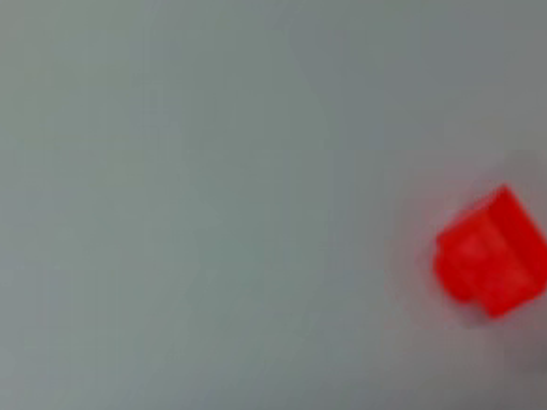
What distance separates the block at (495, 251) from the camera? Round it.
Roughly 18 cm from the viewpoint.
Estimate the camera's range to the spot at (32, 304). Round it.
Depth: 18 cm.
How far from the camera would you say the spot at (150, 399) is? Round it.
It's 18 cm away.
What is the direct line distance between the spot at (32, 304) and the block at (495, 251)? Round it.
Roughly 7 cm in a straight line.
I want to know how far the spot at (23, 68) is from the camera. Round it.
Approximately 19 cm.
